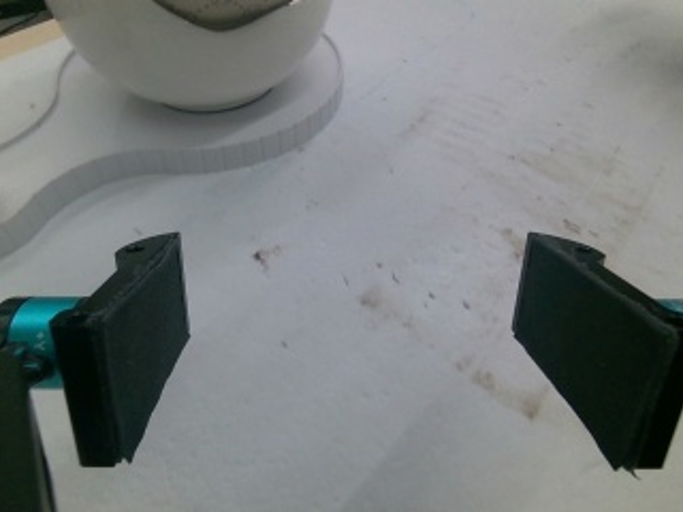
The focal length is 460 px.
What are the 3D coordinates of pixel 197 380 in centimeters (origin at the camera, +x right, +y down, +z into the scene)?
(-5.2, 4.5, 16.3)

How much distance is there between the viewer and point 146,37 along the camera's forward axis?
18.5 cm

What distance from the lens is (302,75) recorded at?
272 millimetres

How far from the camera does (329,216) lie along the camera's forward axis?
218 mm

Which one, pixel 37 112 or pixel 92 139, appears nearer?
pixel 92 139

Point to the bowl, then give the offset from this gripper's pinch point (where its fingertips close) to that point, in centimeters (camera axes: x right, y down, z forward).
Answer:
(186, 54), offset (-6.8, -9.4, 7.9)

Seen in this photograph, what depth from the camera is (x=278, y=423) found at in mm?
155

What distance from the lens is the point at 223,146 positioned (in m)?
0.23

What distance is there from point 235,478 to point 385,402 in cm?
5.6

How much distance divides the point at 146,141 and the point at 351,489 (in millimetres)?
183

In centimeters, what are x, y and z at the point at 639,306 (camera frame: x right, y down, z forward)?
(4.7, 0.8, 7.7)

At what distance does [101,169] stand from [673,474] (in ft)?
0.85

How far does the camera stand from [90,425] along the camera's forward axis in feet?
0.23

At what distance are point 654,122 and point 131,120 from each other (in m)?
0.30

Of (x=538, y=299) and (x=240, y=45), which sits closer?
(x=538, y=299)

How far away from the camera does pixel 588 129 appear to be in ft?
0.91

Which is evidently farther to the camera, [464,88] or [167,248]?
[464,88]

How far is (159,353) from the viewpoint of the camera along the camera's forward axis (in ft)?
0.29
